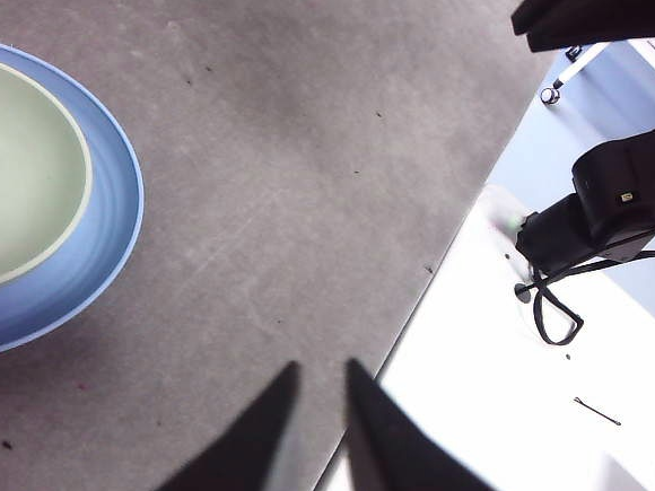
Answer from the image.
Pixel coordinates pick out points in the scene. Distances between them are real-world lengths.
Calculate the distance from the point at [412, 347] to the point at [628, 187]. Roughly is fine. 8 in
Calculate the distance from the point at [385, 310] to the point at [167, 473]. Roughly is fine. 8 in
Calculate the distance from the point at [72, 87] to the point at [448, 133]. Roughly is fine. 14 in
